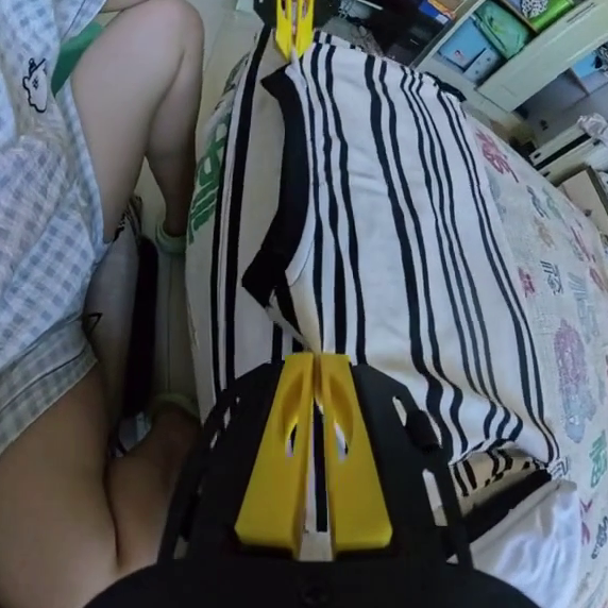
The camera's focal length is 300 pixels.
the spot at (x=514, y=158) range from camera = 52 centimeters
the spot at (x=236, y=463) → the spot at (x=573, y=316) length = 56 centimeters
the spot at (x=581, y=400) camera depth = 32 centimeters
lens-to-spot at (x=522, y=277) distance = 34 centimeters
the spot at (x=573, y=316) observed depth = 38 centimeters
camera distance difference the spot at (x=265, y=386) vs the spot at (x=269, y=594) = 6 centimeters
